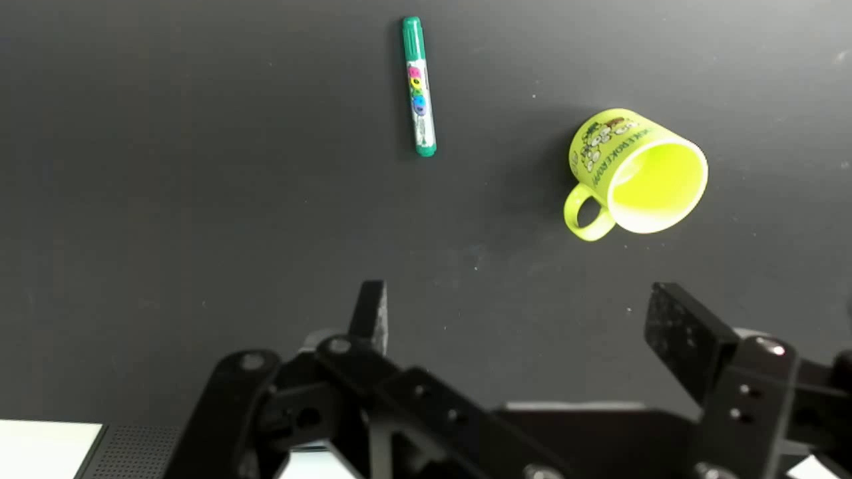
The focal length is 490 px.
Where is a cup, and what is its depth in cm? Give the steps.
Position in the image: (643, 188)
Opposite edges: (632, 231), (642, 116)
Size in pixels = sqrt((642 - 632)^2 + (231 - 116)^2) = 115 px
Actual size: about 10.3 cm
Distance from the camera = focal length * actual size / size in pixels = 490 * 10.3 / 115 = 43.9 cm
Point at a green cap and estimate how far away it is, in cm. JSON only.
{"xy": [413, 30], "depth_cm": 40.5}
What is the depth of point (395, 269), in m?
0.538
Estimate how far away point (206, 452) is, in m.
0.083
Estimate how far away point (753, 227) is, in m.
0.572
